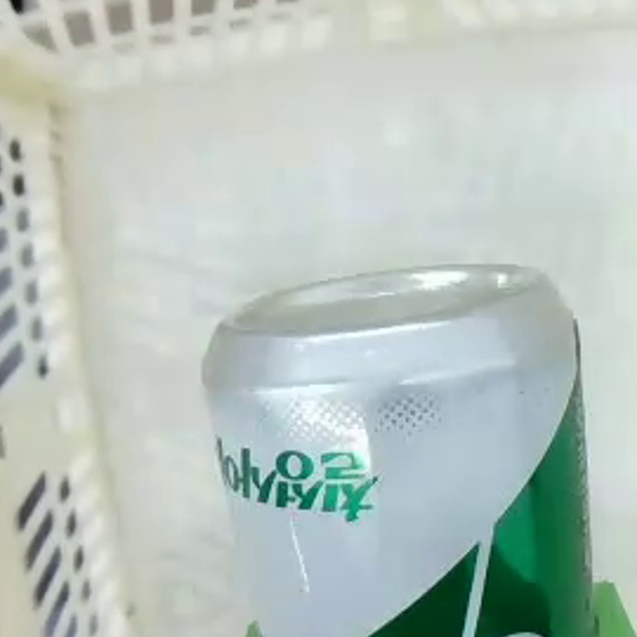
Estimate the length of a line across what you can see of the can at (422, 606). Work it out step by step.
Actual size ≈ 4.5 cm
Edge pixels: (261, 631), (588, 581)
Apparent size = √((588 − 261)² + (631 − 581)²) = 331 px
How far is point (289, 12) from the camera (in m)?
0.220
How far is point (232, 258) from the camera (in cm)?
27.5
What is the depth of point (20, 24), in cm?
19.0
